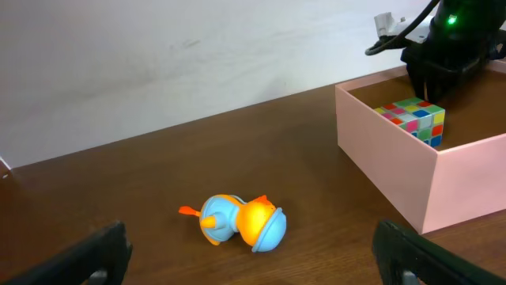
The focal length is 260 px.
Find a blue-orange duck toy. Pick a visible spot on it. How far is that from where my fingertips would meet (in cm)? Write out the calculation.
Where the fingertips would meet: at (251, 234), depth ~ 9.5 cm
Blue-orange duck toy: at (229, 216), depth ~ 27.7 cm
Ahead = object depth - fingertip depth = 27.7 - 9.5 = 18.2 cm
Right of the fingertips ~ -2.6 cm
Down from the fingertips ~ 4.5 cm
Distance = sqrt(ahead**2 + right**2 + down**2) = sqrt(18.2**2 + (-2.6)**2 + 4.5**2) = 18.9 cm
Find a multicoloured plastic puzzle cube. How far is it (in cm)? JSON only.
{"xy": [412, 113], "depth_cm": 34.2}
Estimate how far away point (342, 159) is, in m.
0.380
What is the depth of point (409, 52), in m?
0.315
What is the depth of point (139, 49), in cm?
54.1
